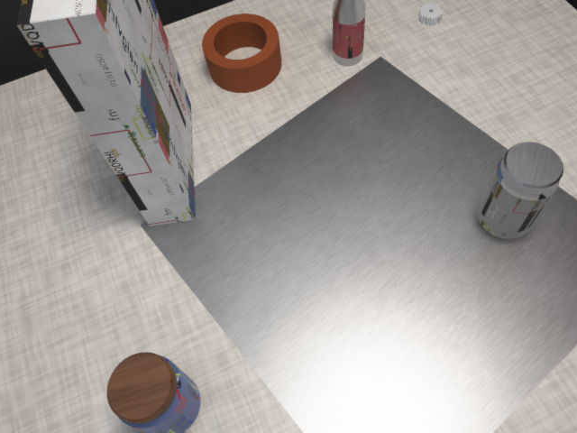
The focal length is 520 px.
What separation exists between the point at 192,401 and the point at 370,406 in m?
0.178

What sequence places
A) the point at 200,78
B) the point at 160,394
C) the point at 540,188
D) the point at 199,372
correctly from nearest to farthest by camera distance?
the point at 160,394
the point at 540,188
the point at 199,372
the point at 200,78

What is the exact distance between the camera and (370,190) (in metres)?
0.651

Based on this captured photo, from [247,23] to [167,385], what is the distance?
52.3cm

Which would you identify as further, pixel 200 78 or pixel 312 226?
pixel 200 78

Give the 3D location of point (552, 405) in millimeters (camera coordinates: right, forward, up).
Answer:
(261, 513, -187)

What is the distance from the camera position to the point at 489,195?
0.566 meters

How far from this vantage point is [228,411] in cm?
53.6

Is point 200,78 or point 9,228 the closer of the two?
point 9,228

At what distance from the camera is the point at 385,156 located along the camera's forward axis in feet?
2.213

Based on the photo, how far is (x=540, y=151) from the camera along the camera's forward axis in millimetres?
527

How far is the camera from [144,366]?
0.464 m

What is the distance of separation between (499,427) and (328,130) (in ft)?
1.333

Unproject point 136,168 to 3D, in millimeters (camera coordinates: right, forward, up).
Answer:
(-159, 546, 51)

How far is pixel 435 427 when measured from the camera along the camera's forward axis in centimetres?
51.2

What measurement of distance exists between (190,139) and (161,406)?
0.367 m

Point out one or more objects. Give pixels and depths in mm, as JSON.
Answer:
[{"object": "jar", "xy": [153, 394], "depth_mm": 452}]

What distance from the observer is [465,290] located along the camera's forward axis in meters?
0.578
